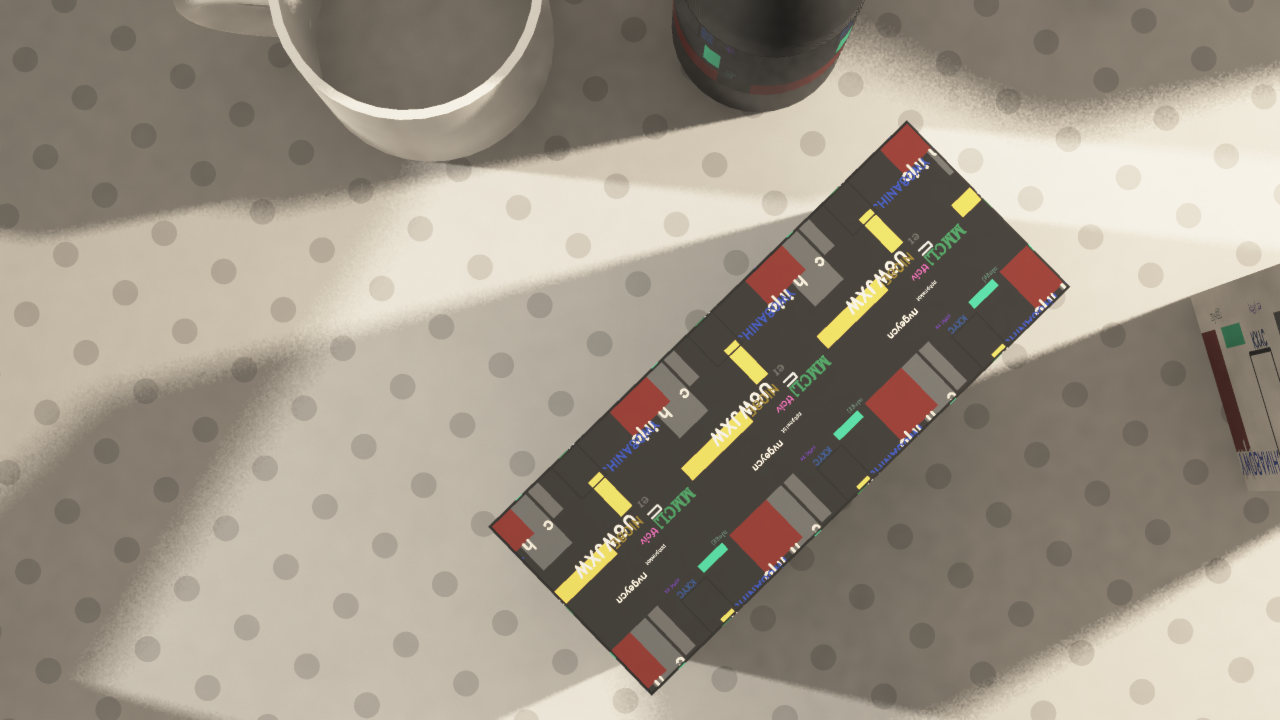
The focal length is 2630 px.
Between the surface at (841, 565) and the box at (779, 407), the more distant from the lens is the surface at (841, 565).
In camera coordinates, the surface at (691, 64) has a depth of 0.88 metres.
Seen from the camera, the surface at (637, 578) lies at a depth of 0.70 metres.
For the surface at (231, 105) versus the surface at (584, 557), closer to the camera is the surface at (584, 557).
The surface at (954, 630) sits 0.90 metres from the camera.
